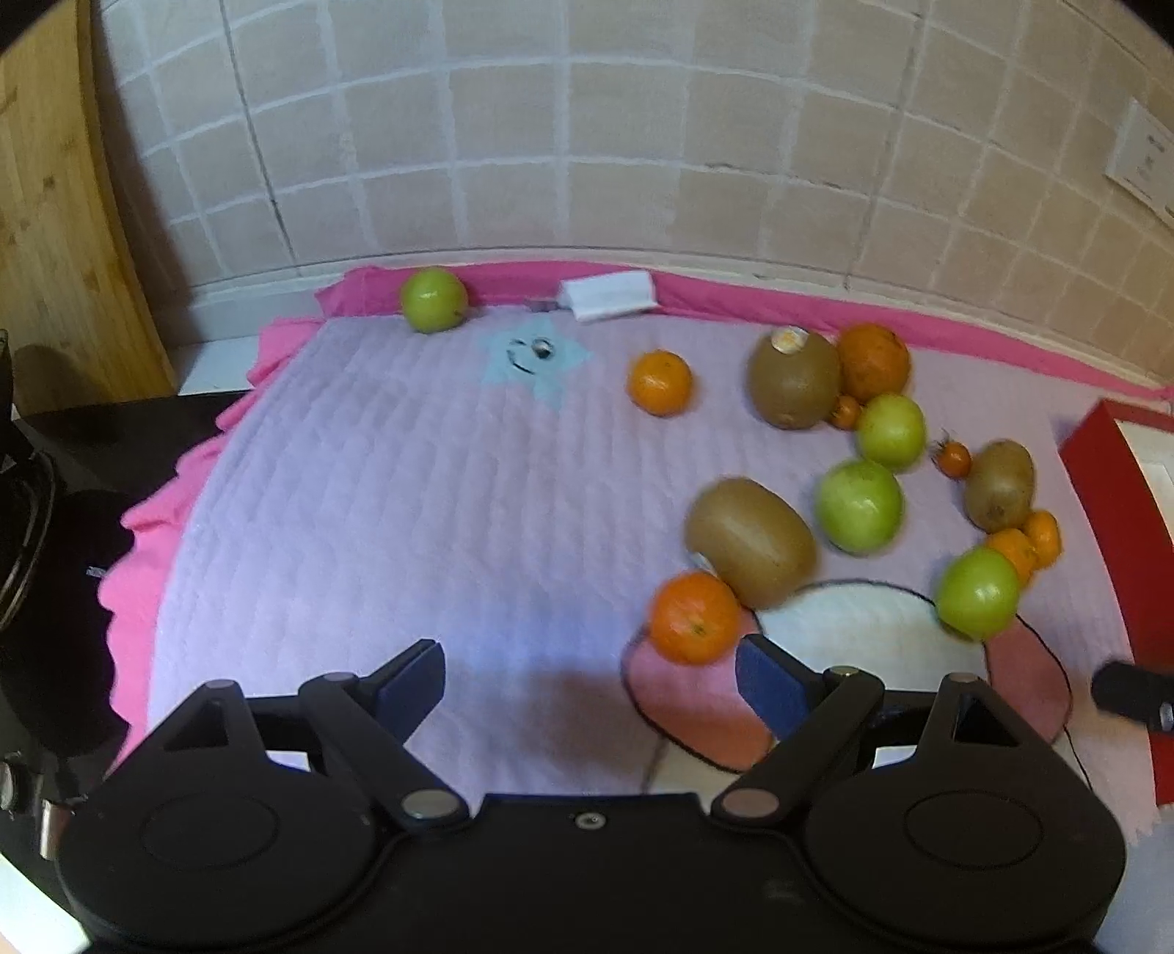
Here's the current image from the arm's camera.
**Question:** What would you say the width of the brown kiwi at (743, 531) is? Answer in a sentence.
**Answer:** The true width of the brown kiwi at (743, 531) is 63 mm.

**Question:** I'd like the distance from the camera to the round green fruit at (434, 299). Answer in a sentence.
**Answer:** Measured from the camera, the round green fruit at (434, 299) is 338 mm away.

**Question:** How far from the camera would you say the brown kiwi at (743, 531) is? Answer in a sentence.
**Answer:** From the viewpoint of this photo, the brown kiwi at (743, 531) is 238 mm away.

